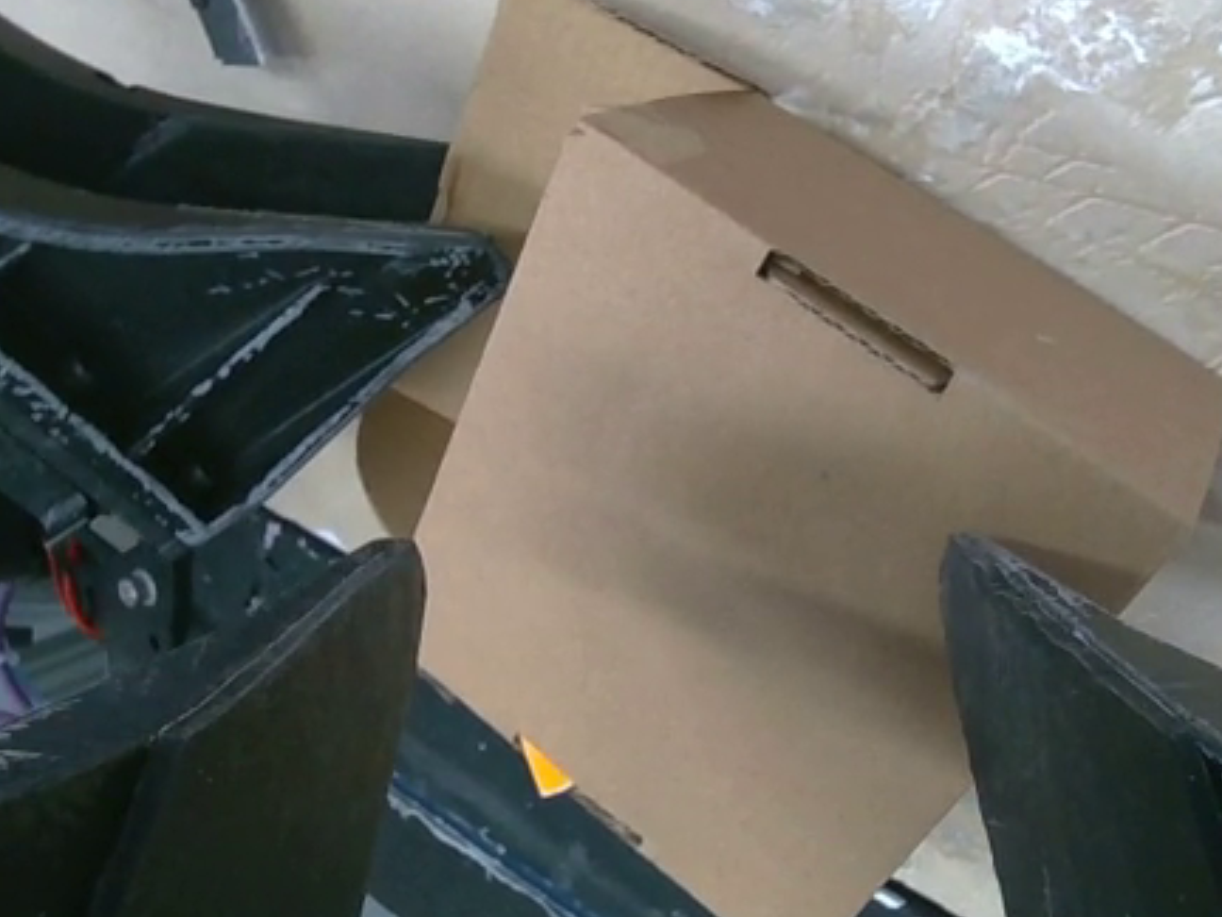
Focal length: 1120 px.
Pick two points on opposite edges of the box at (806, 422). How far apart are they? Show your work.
Physical size ≈ 11.9 cm
Edges: (542, 746), (969, 224)
Size in the image = √((969 − 542)² + (746 − 224)²) = 674 px
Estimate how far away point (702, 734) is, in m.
0.183
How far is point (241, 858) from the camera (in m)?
0.093
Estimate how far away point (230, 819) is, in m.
0.090
